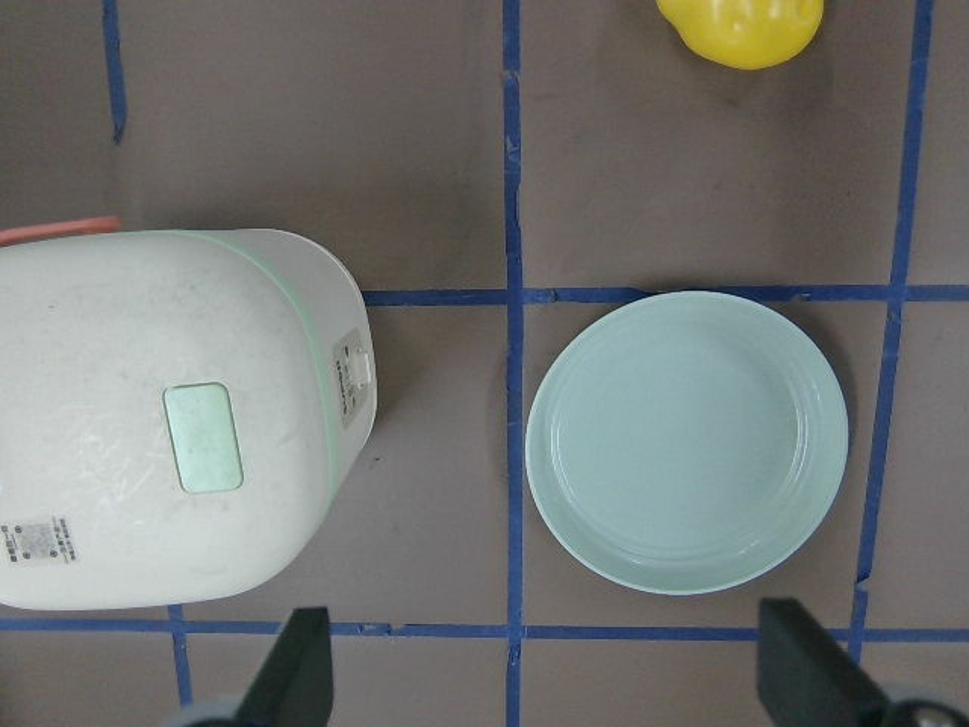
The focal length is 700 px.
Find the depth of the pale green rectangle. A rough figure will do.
around 28 centimetres
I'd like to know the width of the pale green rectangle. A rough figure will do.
around 3 centimetres
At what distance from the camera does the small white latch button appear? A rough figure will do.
around 38 centimetres
